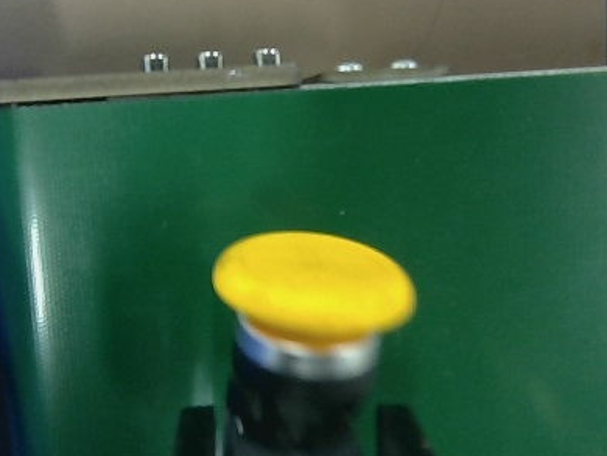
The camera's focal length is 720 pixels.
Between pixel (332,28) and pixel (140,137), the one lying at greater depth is pixel (332,28).
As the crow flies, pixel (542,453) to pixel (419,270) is 6 centimetres.
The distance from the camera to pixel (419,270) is 19 centimetres.
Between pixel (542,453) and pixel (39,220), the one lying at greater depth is pixel (542,453).
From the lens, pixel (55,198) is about 17 centimetres away.
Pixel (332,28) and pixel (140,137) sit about 10 centimetres from each other.
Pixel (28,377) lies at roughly 18 centimetres from the camera.
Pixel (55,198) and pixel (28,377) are 5 centimetres apart.
